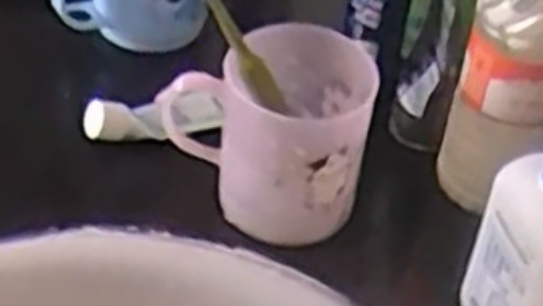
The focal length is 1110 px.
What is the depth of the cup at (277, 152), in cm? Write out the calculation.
Opposite edges: (154, 102), (375, 102)
Actual span ≈ 12.9 cm
Span in pixels = 375 - 154 = 221 px
Distance from the camera = focal length × actual span / span in pixels = 1110 × 12.9 / 221 = 64.8 cm
